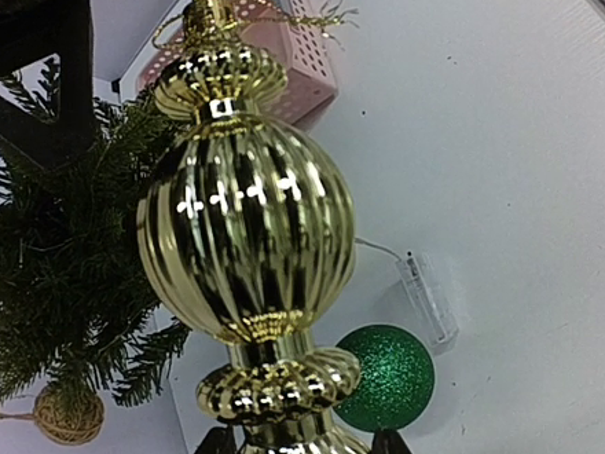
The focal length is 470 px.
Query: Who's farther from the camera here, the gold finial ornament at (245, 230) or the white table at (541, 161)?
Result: white table
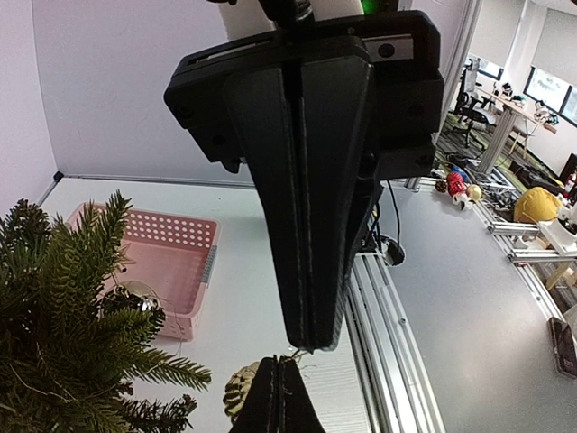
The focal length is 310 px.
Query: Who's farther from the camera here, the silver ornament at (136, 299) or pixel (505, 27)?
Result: pixel (505, 27)
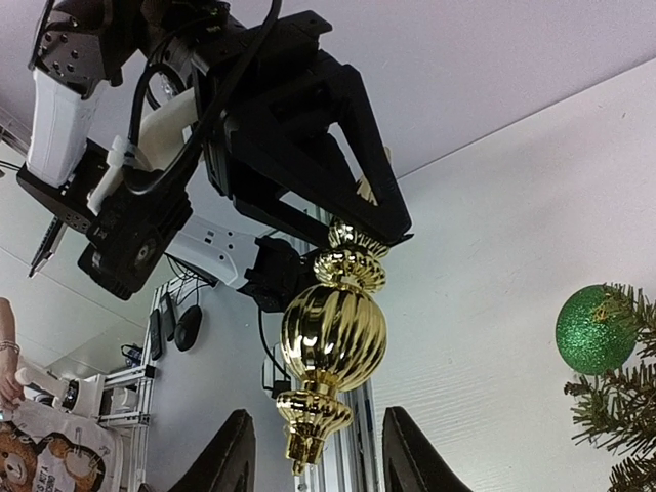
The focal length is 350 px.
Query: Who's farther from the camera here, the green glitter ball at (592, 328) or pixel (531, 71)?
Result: pixel (531, 71)
